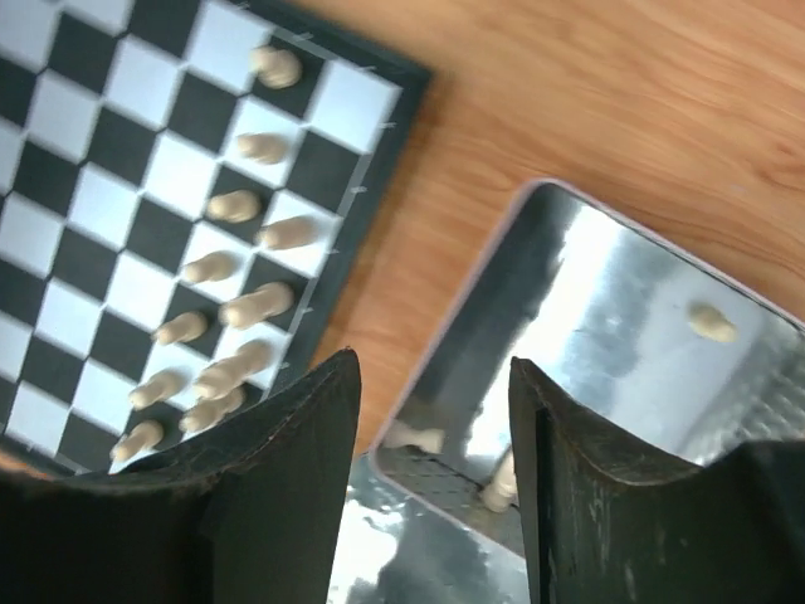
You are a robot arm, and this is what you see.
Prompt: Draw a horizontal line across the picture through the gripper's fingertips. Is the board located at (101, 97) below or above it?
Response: The board located at (101, 97) appears above the gripper's fingertips in the picture.

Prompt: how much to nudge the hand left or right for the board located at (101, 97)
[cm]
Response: Looks like 18 centimetres to the left.

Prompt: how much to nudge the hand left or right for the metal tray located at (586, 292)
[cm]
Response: Looks like 8 centimetres to the right.

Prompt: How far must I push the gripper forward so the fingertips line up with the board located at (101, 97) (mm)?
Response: 182 millimetres.

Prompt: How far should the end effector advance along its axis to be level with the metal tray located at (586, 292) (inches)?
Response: Roughly 4 inches ahead of the tips.

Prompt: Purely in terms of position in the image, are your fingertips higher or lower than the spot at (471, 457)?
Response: In the image, the fingertips appear higher than the spot at (471, 457).

